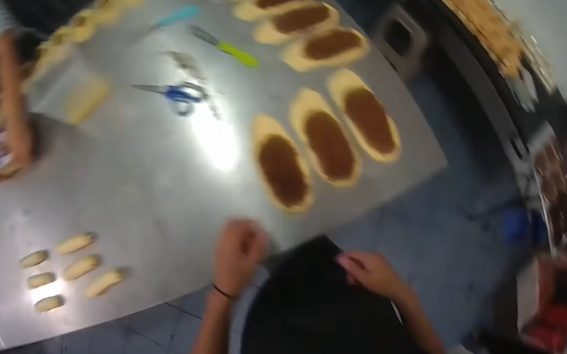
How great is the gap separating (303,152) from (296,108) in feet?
0.294

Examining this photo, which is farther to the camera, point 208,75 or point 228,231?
point 208,75

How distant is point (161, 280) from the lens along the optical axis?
0.467 metres

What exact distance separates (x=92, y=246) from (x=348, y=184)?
56.7cm

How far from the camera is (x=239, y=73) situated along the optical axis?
1.729 ft

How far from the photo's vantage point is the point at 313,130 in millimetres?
514

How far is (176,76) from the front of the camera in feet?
1.744

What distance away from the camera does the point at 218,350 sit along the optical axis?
371 millimetres

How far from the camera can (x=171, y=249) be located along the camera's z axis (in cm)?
47.6

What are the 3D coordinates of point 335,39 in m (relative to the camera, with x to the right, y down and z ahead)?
(0.125, -0.309, 0.533)

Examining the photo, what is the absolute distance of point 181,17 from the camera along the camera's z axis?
565mm

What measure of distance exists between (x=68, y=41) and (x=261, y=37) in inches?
24.67

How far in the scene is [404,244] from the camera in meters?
1.308

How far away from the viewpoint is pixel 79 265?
455mm

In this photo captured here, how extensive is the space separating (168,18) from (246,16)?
0.210m

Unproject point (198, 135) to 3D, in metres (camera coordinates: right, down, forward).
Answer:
(-0.171, -0.087, 0.519)

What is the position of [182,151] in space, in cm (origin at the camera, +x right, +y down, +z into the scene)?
(-20.3, -5.4, 51.2)

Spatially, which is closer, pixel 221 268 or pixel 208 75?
pixel 221 268

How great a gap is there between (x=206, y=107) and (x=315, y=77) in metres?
0.236

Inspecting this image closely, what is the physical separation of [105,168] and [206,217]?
0.884ft
